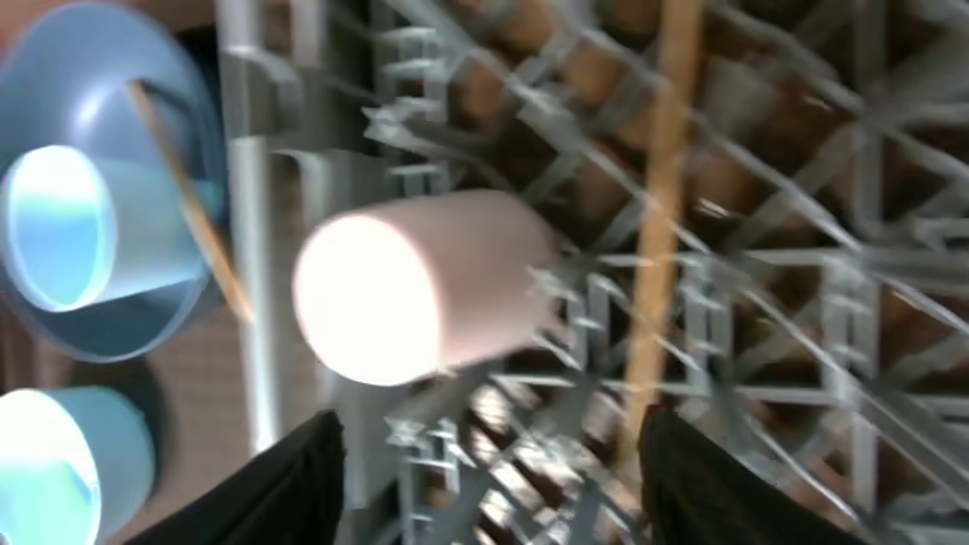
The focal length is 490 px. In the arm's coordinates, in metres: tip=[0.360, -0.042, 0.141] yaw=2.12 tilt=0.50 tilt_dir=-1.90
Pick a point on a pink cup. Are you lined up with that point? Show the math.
Pink cup: pixel (418, 300)
Going straight down, the gripper lands at: (579, 334)
Error right in the picture ≈ -0.034 m
Error up in the picture ≈ 0.023 m
Picture right, in the arm's axes = (cos(yaw), sin(yaw)) = (cos(2.12), sin(2.12)) = (-0.522, 0.853)
Picture up, in the arm's axes = (-sin(yaw), cos(yaw)) = (-0.853, -0.522)
Move = error right × picture right + error up × picture up = -0.034 × (-0.522, 0.853) + 0.023 × (-0.853, -0.522) = (-0.002, -0.041) m
Target = tip + move = (0.360, -0.042) + (-0.002, -0.041) = (0.358, -0.083) m
Distance to move = √((-0.002)² + (-0.041)²) = 0.041 m
Lined up (within 0.02 m)? 0.041 ≥ 0.02, so no
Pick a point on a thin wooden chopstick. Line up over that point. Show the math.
Thin wooden chopstick: pixel (197, 218)
Going straight down, the gripper lands at: (579, 334)
Error right in the picture ≈ -0.183 m
Error up in the picture ≈ 0.052 m
Picture right, in the arm's axes = (cos(yaw), sin(yaw)) = (cos(2.12), sin(2.12)) = (-0.522, 0.853)
Picture up, in the arm's axes = (-sin(yaw), cos(yaw)) = (-0.853, -0.522)
Move = error right × picture right + error up × picture up = -0.183 × (-0.522, 0.853) + 0.052 × (-0.853, -0.522) = (0.051, -0.183) m
Target = tip + move = (0.360, -0.042) + (0.051, -0.183) = (0.411, -0.225) m
Distance to move = √(0.051² + (-0.183)²) = 0.190 m
Lined up before the move (within 0.02 m)? 0.190 ≥ 0.02, so no
